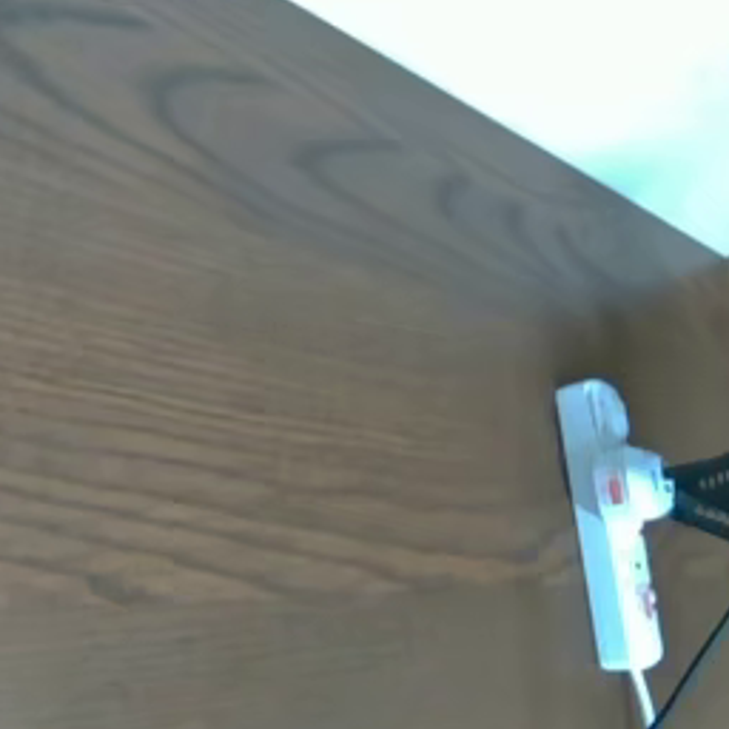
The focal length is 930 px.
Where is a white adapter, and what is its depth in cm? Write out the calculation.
Pixel: (622, 494)
Opposite edges: (603, 383), (650, 664)
Span in pixels = √((650 − 603)² + (664 − 383)²) = 285 px
Real span ≈ 20.3 cm
Depth = focal length × real span ÷ span in pixels = 930 × 20.3 ÷ 285 = 66.2 cm
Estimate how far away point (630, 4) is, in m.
0.599
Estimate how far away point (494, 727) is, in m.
0.551
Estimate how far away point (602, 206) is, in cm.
83.1
